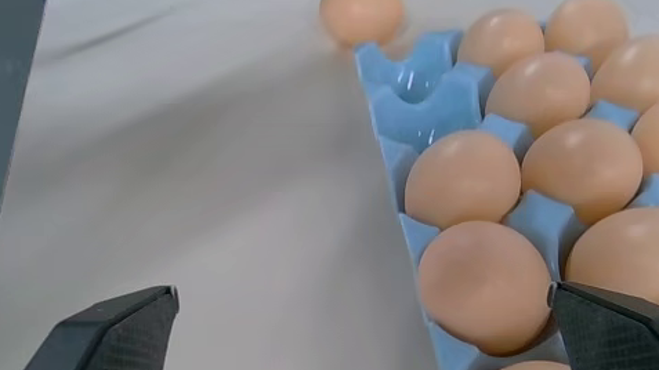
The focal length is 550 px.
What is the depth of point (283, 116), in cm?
29.4
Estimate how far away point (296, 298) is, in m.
0.215
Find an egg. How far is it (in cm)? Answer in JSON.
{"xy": [482, 278], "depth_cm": 15.7}
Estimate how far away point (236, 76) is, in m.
0.323
